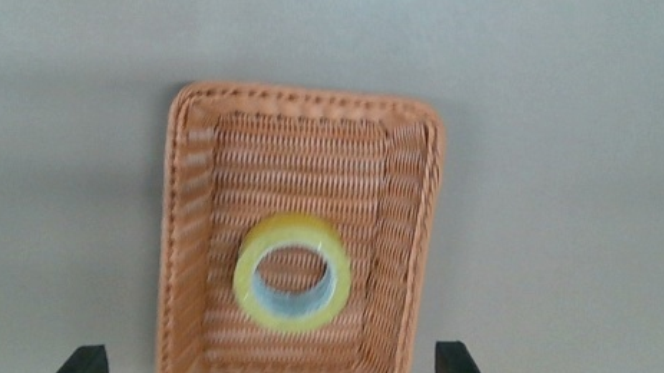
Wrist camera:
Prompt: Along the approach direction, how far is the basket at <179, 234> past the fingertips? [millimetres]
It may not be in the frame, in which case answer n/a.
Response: Roughly 348 mm ahead of the tips.

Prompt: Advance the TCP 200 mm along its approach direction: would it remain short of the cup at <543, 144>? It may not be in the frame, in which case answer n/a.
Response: n/a

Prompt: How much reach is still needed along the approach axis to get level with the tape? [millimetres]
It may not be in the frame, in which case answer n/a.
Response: Roughly 359 mm.

